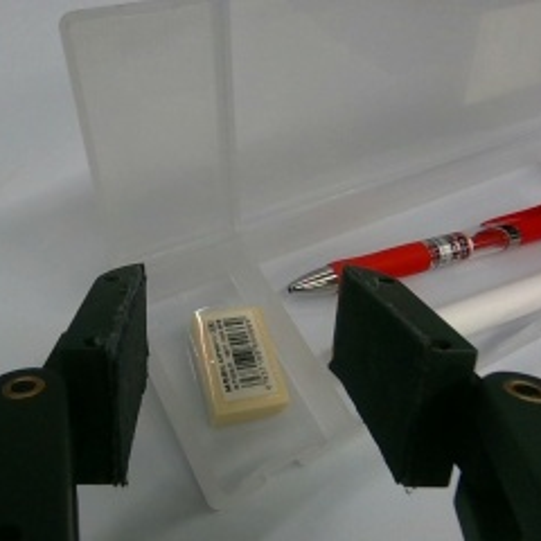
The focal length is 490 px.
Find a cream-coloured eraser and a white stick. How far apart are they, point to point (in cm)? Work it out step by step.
Cream-coloured eraser: pixel (242, 377), depth: about 14.1 cm
White stick: pixel (501, 305), depth: about 16.6 cm
Offset in the image plane: about 9.3 cm
Depth offset = 16.6 - 14.1 = 2.5 cm
Distance = sqrt(offset in the image plane^2 + depth offset^2) = sqrt(9.3^2 + 2.5^2) = 9.6 cm
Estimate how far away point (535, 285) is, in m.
0.171
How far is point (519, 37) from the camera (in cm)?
18.1
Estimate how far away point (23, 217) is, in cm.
18.5
